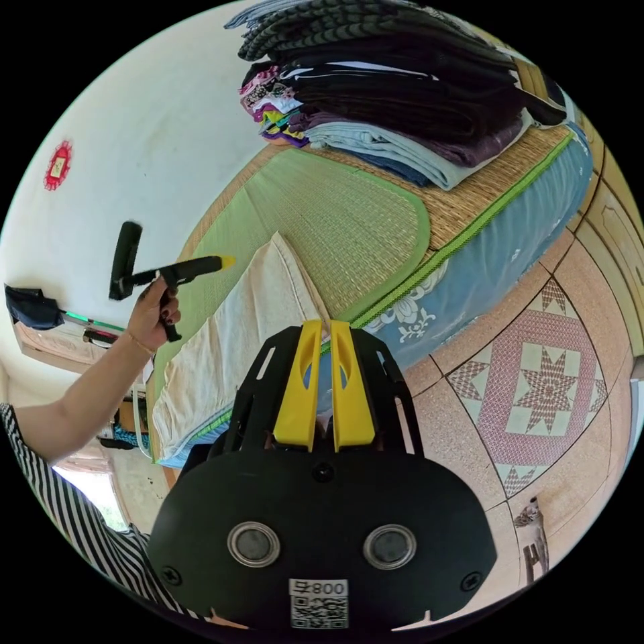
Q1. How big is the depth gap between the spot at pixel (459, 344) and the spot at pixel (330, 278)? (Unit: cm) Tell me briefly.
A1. I'd say 31 cm.

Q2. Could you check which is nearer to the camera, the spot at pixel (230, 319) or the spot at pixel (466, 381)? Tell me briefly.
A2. The spot at pixel (230, 319).

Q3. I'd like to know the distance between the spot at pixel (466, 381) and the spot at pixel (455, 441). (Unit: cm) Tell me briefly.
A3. Around 22 cm.

